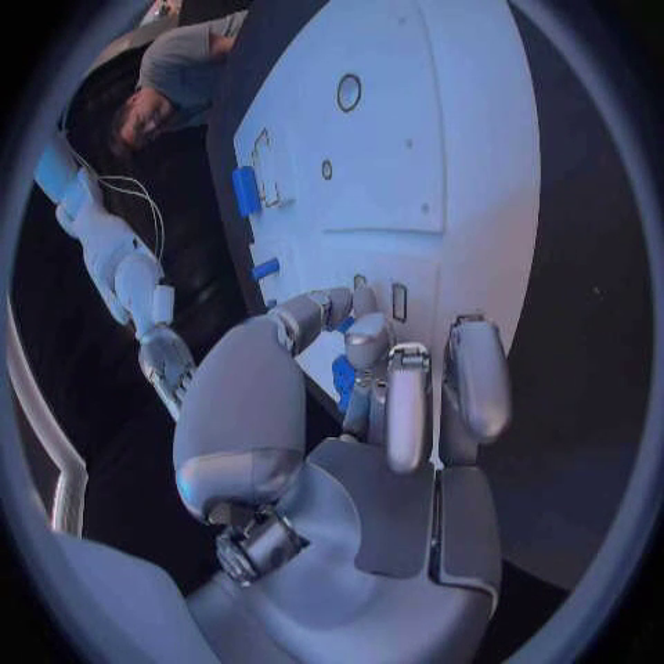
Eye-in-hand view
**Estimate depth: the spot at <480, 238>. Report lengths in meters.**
about 0.069 meters

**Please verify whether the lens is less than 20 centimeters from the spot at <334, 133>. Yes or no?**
yes

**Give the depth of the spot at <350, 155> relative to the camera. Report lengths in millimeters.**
about 97 millimeters

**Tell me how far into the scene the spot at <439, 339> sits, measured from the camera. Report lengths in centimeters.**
about 11.0 centimeters

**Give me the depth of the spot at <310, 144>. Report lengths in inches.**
about 4.5 inches

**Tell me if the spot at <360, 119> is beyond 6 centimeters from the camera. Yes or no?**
yes

